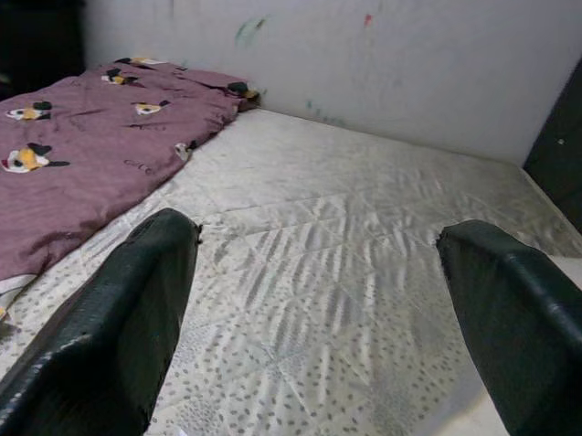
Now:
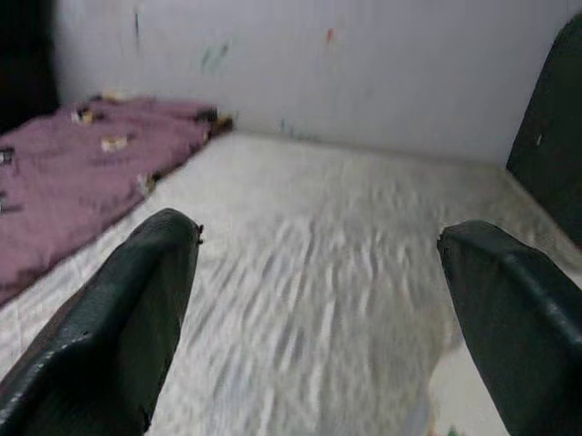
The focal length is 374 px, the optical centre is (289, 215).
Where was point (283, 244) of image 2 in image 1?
[321, 219]
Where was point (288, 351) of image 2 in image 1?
[337, 316]
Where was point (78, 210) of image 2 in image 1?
[124, 170]
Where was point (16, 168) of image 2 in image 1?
[56, 124]
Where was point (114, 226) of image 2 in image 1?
[158, 189]
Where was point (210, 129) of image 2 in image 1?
[239, 102]
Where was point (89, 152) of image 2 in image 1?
[125, 114]
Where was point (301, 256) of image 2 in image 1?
[339, 232]
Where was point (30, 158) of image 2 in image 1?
[68, 115]
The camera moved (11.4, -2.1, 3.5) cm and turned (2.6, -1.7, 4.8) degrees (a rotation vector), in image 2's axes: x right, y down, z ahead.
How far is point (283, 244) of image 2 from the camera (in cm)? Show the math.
Same point in image 1: (321, 219)
Lens distortion: small
With the camera's turn undone = (321, 219) rotated by (-2.6, 1.7, -4.8) degrees = (333, 233)
Disparity in x = 333 − 283 = 50 px
Pixels from centre = 333 − 289 = 44 px
Depth = (focal length × move right − pixels from centre × move ahead) ÷ disparity = (374 × 11.4 − 44 × 3.5) ÷ 50 = (4263.6 − 154) ÷ 50 = 4109.6 ÷ 50 = 82.2 cm
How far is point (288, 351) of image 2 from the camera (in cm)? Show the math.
Same point in image 1: (337, 316)
Lens distortion: small
With the camera's turn undone = (337, 316) rotated by (-2.6, 1.7, -4.8) degrees = (358, 330)
Disparity in x = 358 − 288 = 70 px
Pixels from centre = 358 − 289 = 69 px
Depth = (focal length × move right − pixels from centre × move ahead) ÷ disparity = (374 × 11.4 − 69 × 3.5) ÷ 70 = (4263.6 − 241.5) ÷ 70 = 4022.1 ÷ 70 = 57.5 cm
